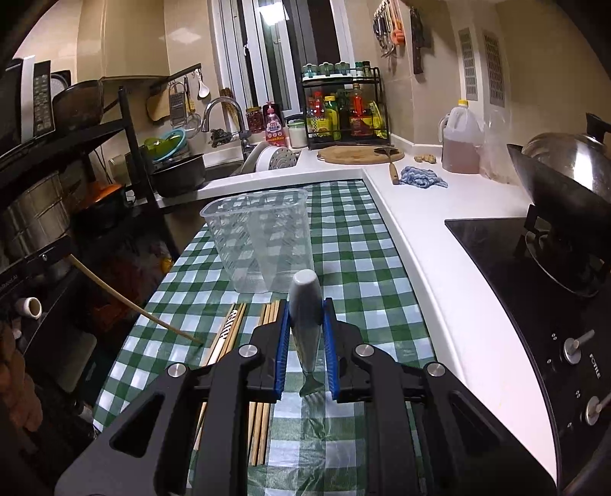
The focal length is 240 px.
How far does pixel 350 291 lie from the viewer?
361mm

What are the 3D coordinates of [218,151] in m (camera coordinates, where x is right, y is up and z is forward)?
(-0.528, 0.597, 1.267)

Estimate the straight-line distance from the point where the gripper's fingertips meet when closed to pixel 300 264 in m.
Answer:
0.223

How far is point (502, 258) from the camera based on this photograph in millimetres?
273

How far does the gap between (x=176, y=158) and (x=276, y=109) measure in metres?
0.627

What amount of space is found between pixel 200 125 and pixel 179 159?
243 mm

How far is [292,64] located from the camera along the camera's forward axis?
103.6 centimetres

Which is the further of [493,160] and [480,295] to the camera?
[493,160]

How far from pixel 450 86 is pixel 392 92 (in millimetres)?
297

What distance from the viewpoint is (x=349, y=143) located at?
0.989 meters

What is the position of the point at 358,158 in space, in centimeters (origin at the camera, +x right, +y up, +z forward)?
(18.5, 31.8, 76.6)

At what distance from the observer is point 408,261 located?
0.339 meters

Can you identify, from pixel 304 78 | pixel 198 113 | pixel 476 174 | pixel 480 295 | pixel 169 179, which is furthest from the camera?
pixel 198 113

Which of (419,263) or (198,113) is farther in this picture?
(198,113)

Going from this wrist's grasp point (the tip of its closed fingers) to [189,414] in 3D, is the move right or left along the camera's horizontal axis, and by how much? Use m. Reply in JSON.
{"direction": "left", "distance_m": 0.039}

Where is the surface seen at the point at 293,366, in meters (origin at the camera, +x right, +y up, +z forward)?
(-0.015, -0.145, 0.266)

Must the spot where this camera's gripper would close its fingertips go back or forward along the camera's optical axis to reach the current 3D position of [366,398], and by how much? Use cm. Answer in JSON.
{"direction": "back", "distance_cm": 6.4}

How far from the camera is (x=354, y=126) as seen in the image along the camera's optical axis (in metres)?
1.013

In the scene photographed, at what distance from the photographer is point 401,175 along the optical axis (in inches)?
25.11

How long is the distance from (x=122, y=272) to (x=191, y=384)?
0.911 meters

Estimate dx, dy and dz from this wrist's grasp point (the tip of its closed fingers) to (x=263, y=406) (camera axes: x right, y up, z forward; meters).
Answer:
(-0.049, -0.142, 0.092)

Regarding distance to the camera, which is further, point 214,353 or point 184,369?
point 214,353

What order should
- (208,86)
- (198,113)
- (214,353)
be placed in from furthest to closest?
(198,113) → (208,86) → (214,353)

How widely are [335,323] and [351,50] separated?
144.1 cm

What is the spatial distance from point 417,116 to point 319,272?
0.717 metres

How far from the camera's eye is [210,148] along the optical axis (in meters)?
1.256

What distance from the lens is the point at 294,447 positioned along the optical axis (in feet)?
0.584
